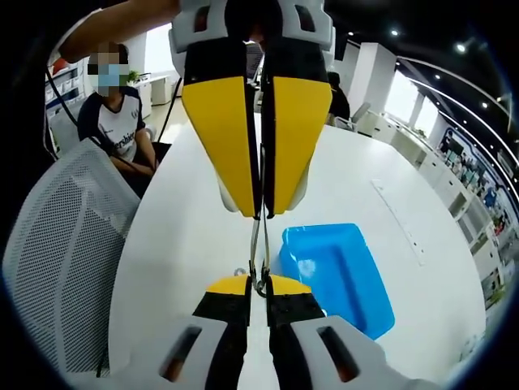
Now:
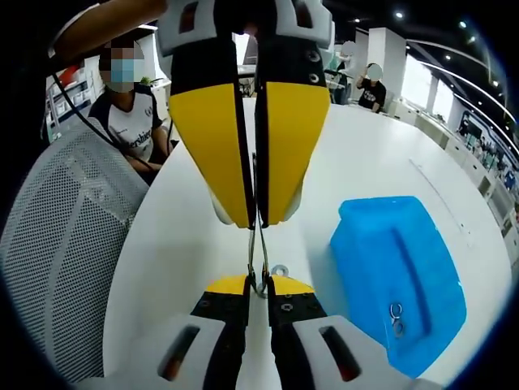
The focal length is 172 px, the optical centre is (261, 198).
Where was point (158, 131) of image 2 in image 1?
[141, 133]
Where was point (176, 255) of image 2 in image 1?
[165, 260]
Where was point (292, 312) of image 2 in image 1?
on the gripper
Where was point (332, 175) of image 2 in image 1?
hidden
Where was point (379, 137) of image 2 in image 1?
[346, 159]
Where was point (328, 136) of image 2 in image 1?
hidden
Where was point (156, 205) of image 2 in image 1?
[147, 217]
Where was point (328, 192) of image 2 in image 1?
[284, 214]
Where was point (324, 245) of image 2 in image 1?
[275, 257]
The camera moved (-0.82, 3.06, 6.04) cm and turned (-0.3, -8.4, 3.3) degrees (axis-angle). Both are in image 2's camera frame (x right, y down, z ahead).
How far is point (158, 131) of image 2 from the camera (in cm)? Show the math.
Match in image 1: (141, 133)
Lens distortion: too large to triangulate
Depth ≈ 69.7 cm
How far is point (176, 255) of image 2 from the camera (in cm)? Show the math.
Match in image 1: (165, 260)
Lens distortion: too large to triangulate
Depth ≈ 15.2 cm
